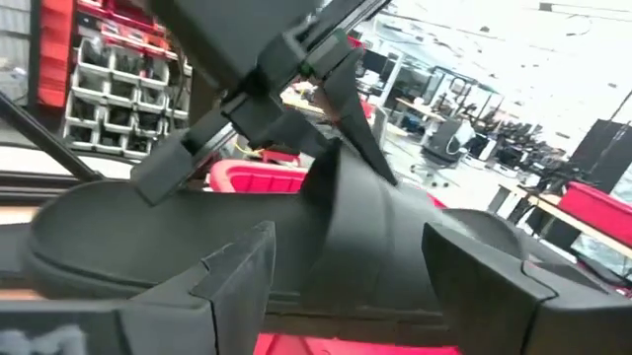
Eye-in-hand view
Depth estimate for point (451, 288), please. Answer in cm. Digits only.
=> 8.6
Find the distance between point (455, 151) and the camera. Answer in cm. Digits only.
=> 433.4
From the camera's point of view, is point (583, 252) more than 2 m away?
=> yep
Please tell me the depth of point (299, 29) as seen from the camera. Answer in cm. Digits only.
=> 15.2
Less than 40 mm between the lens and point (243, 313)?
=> nope
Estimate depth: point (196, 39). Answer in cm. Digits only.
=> 14.0
